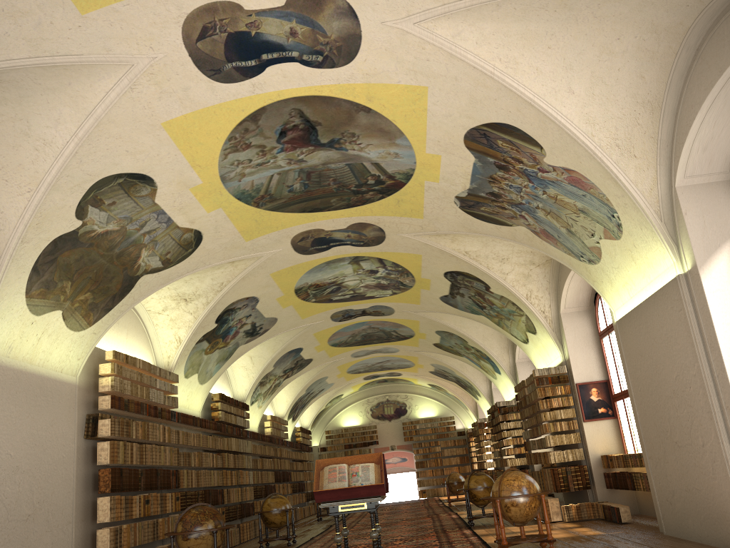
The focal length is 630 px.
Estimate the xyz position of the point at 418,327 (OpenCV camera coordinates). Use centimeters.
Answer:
(218, 169, 2592)

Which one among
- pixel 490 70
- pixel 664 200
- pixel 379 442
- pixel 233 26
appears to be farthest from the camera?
pixel 379 442

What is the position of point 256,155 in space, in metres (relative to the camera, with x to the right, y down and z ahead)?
(-2.00, -2.42, 11.65)

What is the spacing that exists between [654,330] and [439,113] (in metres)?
5.18

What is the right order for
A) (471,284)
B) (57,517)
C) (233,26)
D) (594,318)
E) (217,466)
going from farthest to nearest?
(217,466) → (471,284) → (594,318) → (57,517) → (233,26)

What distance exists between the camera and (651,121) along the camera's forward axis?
30.7 feet

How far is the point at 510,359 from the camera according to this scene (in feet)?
81.2

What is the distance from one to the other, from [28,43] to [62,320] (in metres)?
5.99

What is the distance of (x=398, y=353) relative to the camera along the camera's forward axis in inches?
1260

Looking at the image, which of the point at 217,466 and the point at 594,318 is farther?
the point at 217,466

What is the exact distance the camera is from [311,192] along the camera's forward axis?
532 inches

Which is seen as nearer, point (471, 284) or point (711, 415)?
point (711, 415)

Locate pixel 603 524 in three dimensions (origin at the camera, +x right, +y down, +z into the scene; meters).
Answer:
(5.38, 5.35, 14.25)

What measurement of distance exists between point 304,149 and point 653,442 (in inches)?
327

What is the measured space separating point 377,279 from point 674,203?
36.5 feet

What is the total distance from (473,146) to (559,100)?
2.12 m

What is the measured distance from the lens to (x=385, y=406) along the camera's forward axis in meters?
42.1

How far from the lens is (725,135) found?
357 inches

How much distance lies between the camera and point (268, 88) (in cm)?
986

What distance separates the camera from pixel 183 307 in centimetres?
1707

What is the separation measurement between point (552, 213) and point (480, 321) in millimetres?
9867

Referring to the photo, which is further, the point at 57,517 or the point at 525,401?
the point at 525,401

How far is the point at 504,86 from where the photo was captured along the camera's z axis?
926cm
